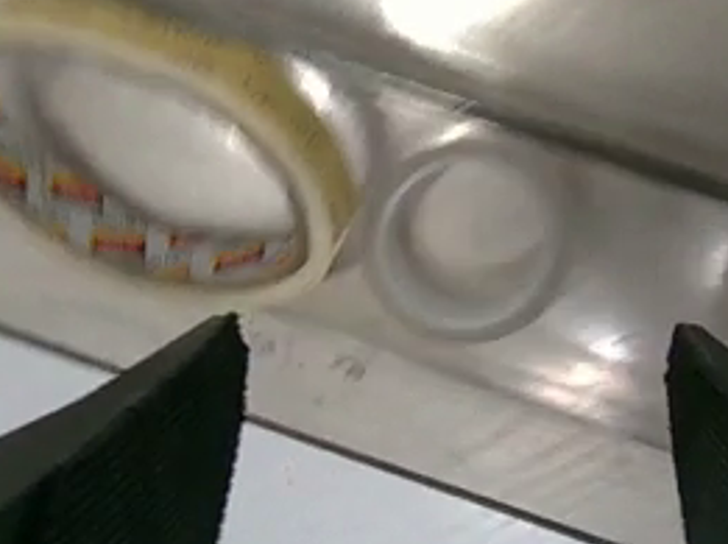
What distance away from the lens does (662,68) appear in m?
0.266

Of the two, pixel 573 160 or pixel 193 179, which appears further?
pixel 193 179

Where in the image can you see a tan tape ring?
(135,152)

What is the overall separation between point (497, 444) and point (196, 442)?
17.7cm

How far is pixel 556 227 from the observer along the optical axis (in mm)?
280

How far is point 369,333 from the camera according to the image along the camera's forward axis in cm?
29.8

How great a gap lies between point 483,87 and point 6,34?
115 millimetres

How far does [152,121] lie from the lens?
299 mm

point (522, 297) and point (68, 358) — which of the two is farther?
point (68, 358)

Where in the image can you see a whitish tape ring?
[467, 235]

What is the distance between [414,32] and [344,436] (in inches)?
4.42

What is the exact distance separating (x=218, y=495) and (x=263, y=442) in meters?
0.172

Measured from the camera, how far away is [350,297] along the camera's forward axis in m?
0.296

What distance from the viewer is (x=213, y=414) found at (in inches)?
5.44

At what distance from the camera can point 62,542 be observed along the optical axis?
0.095 metres

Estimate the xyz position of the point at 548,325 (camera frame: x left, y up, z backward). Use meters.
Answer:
(-0.049, -0.014, -0.286)

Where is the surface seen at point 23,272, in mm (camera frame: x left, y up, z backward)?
(94, 1, -320)

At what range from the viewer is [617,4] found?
26.5 cm
